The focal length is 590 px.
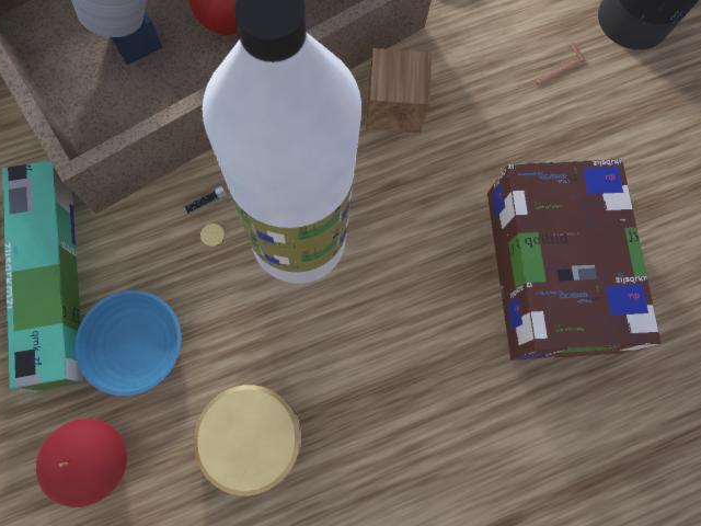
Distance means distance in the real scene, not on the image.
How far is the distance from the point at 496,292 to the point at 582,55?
27.0 cm

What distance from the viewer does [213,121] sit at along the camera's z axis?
308 millimetres

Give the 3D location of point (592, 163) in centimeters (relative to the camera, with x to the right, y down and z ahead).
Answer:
(20.6, -8.5, 50.9)

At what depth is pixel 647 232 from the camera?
56.5cm

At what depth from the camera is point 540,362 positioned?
526 mm

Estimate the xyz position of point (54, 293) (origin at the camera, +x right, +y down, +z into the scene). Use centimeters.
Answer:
(-24.8, 2.5, 48.3)

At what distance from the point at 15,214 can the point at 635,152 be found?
58.0cm

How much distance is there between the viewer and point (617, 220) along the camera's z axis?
0.496 meters

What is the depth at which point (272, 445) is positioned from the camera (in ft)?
1.520

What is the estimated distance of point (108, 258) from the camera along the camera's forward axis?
53.4cm

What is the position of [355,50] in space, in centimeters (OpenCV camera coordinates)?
(0.4, -20.6, 57.3)

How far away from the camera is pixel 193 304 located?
20.70 inches

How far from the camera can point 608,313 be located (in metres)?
0.474

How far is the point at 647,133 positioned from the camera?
0.593 metres

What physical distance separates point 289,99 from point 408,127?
0.311 m

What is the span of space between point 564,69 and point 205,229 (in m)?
0.395

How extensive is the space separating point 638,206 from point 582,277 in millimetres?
142

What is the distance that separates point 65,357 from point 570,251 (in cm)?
42.1
